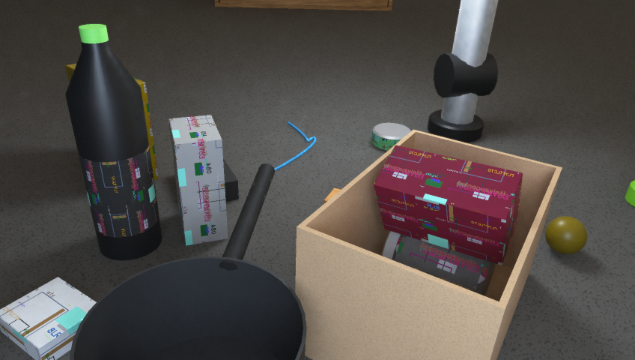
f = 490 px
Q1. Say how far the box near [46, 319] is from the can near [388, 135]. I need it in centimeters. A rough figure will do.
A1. 70cm

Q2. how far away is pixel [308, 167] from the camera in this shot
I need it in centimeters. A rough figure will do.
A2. 96cm

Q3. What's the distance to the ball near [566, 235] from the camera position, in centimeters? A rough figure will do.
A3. 71cm

